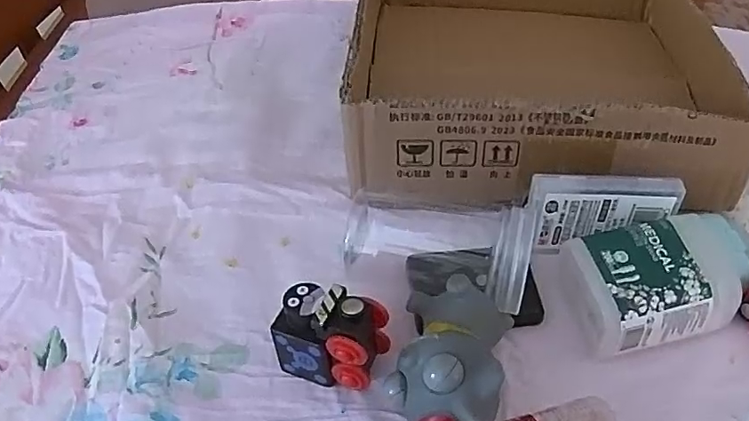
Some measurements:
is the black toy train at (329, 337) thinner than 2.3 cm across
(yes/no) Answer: no
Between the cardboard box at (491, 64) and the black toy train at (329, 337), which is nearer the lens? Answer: the black toy train
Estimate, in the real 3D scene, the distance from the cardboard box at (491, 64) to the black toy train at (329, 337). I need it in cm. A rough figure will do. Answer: 29 cm
